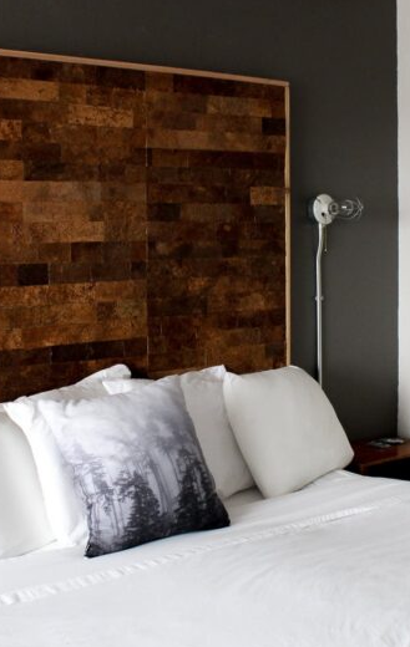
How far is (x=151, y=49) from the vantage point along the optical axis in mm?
3851

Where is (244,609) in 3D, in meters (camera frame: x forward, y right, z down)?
(2.51, 0.09, 0.66)

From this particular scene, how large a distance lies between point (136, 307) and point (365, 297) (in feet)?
4.15

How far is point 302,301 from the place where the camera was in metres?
4.40

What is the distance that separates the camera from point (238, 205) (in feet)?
13.4

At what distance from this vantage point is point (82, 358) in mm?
3660

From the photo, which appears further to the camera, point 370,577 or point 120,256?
point 120,256

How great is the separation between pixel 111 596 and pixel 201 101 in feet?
6.56

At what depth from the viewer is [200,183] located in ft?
13.0

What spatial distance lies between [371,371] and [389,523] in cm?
155

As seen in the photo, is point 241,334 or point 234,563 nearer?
point 234,563

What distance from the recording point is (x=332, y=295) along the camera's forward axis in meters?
4.52

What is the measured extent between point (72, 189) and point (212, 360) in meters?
0.87

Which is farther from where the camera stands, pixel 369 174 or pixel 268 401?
pixel 369 174

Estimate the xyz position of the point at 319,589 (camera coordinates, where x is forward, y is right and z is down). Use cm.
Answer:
(261, 28, 64)

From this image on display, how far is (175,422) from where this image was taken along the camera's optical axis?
124 inches

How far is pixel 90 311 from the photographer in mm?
3674

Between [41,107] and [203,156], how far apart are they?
71 centimetres

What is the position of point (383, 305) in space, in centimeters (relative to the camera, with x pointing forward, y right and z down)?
(474, 78, -8)

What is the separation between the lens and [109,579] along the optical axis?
2.74 meters

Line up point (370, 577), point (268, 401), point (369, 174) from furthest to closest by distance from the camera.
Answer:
point (369, 174)
point (268, 401)
point (370, 577)

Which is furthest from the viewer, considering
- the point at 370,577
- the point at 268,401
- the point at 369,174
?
the point at 369,174

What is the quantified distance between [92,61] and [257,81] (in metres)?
0.76
